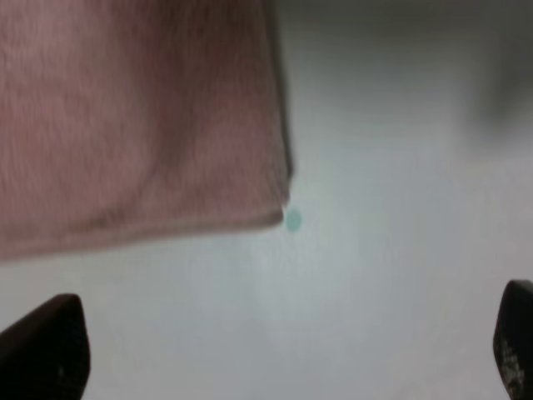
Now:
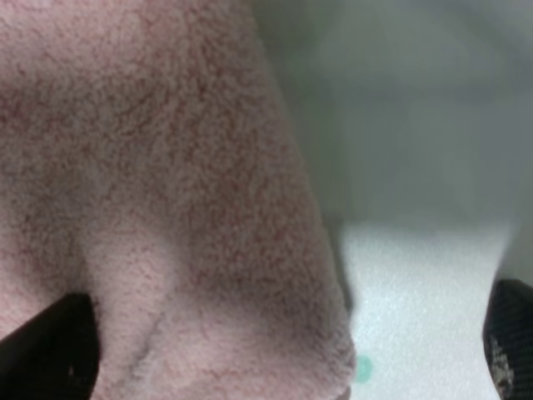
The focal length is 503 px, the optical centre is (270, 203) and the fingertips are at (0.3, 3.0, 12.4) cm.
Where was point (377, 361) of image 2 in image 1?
[307, 216]
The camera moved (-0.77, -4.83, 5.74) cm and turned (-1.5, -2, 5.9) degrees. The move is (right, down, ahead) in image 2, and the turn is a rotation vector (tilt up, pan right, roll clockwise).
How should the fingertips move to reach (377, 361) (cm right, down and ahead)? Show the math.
Same point in image 1: (307, 216)
Lens distortion: small
With the camera's turn undone = (307, 216) rotated by (1.5, 2, -5.9) degrees = (325, 198)
Parallax in y = 198 − 361 = -163 px
Pixels from centre = 198 − 203 = -5 px
Depth = (focal length × move down − pixels from centre × move ahead) ÷ parallax = (503 × (-4.83) − (-5) × 5.74) ÷ (-163) = (-2429.49 − (-28.7)) ÷ (-163) = -2400.79 ÷ (-163) = 14.7 cm
Right of the camera = (x − centre x) × depth ÷ focal length = (377 − 270) × 14.7 ÷ 503 = 3.1 cm
Down from the camera = (y − centre y) × depth ÷ focal length = (361 − 203) × 14.7 ÷ 503 = 4.6 cm
From the fingertips = (right, down, depth) − fingertips = (3.1, 4.6, 14.7) − (0.3, 3.0, 12.4) = (2.8, 1.6, 2.3) cm
Between the fingers? no
